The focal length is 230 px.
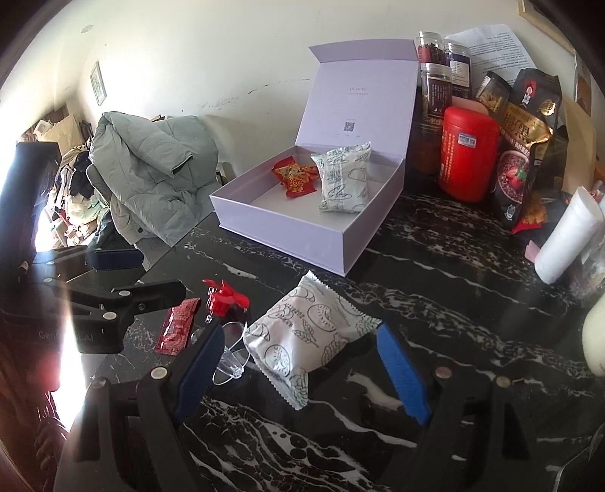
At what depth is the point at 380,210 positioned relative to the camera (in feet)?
0.938

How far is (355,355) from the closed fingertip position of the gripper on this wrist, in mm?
87

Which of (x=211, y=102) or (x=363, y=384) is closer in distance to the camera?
(x=363, y=384)

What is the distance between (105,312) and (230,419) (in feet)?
0.452

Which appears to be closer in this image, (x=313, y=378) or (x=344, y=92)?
(x=313, y=378)

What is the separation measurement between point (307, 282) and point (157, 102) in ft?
4.250

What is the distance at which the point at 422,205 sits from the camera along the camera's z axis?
326mm

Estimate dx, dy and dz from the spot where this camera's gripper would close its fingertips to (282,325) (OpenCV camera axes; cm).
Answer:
(-1.5, 1.2, 4.5)

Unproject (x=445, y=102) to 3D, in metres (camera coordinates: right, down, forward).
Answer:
(0.250, -0.276, 0.272)

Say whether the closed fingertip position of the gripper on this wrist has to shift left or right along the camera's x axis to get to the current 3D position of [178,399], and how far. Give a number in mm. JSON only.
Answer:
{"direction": "left", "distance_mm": 43}

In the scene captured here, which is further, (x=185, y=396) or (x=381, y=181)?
(x=381, y=181)

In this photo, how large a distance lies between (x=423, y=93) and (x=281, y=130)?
0.490 meters

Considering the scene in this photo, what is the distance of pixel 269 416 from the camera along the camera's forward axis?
15.9 cm

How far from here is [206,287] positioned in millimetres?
273

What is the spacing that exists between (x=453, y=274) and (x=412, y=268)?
0.052 metres

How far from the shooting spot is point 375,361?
0.180 metres

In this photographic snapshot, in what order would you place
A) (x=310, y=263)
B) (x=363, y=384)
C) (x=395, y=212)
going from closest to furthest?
(x=363, y=384)
(x=310, y=263)
(x=395, y=212)

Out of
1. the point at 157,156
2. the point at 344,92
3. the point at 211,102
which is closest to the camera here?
the point at 344,92

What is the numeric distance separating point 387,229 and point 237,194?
0.789 ft

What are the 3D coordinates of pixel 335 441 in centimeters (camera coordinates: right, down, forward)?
(2.7, 13.6, 13.7)

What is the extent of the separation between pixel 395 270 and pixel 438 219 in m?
0.131

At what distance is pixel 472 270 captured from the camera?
0.734 ft

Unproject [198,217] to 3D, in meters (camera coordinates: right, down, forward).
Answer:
(-0.395, -0.175, 0.832)

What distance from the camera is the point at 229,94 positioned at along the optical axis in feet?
2.120

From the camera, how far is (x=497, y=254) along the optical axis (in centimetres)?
23.0

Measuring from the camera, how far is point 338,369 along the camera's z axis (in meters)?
0.181

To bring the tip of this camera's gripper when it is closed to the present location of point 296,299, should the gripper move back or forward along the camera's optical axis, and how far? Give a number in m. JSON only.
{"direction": "forward", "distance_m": 0.064}
